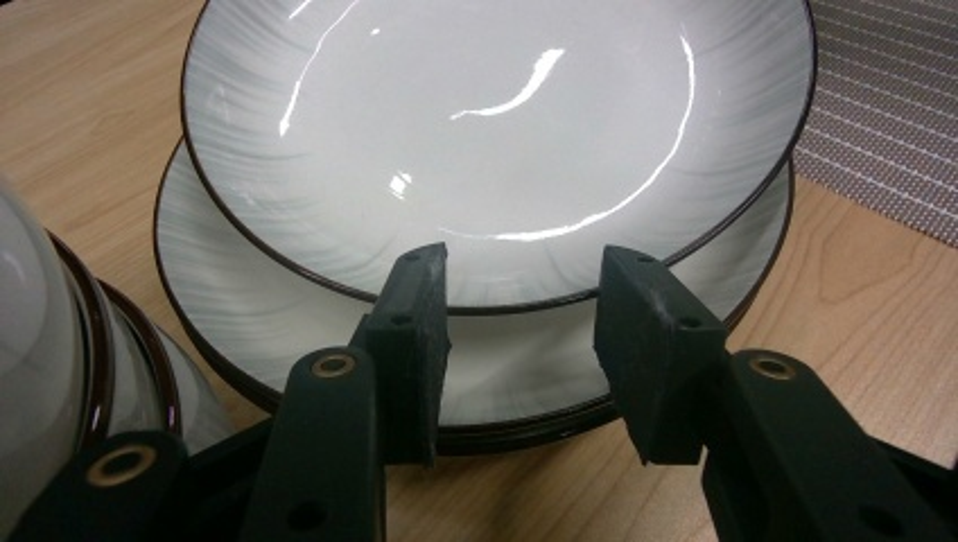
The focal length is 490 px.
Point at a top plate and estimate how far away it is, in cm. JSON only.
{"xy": [536, 129], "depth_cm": 17.3}
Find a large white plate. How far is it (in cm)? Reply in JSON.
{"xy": [260, 317], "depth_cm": 13.2}
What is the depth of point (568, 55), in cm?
17.7
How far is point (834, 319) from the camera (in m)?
0.143
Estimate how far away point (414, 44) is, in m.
0.186
